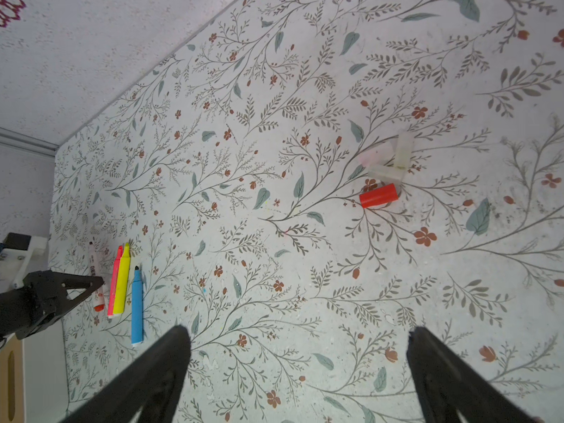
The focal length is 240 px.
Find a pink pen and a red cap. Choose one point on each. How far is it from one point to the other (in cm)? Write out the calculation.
Pink pen: at (120, 251), depth ≈ 45.2 cm
Red cap: at (381, 196), depth ≈ 25.2 cm
Gap across the image ≈ 44.1 cm
Depth gap = 45.2 − 25.2 = 20.0 cm
Distance = √(gap across the image² + depth gap²) = √(44.1² + 20.0²) = 48.4 cm
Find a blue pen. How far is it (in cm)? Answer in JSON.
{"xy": [136, 288], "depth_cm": 41.3}
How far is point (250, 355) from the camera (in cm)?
30.7
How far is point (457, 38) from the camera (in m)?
0.25
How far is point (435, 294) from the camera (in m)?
0.23
